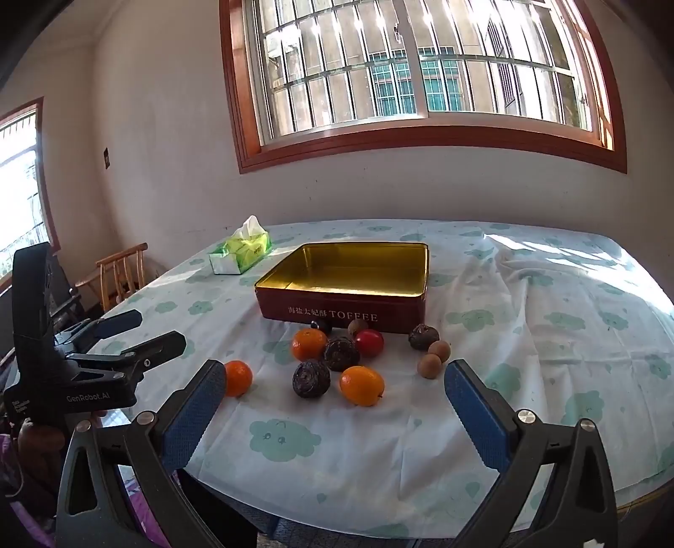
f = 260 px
The spot at (447, 288) sits 37.2 cm from the camera.
The photo places the spot at (282, 211) at a depth of 102.8 cm.
The camera is separated from the spot at (240, 196) by 108.1 cm.
The spot at (126, 266) sits 104.6 cm from the camera.
The spot at (206, 258) appears at a camera distance of 69.8 cm.
Between the spot at (525, 286) and the spot at (504, 164), the greater distance from the camera belongs to the spot at (504, 164).
From the spot at (282, 211) to the spot at (447, 288) it is 82.7 cm.
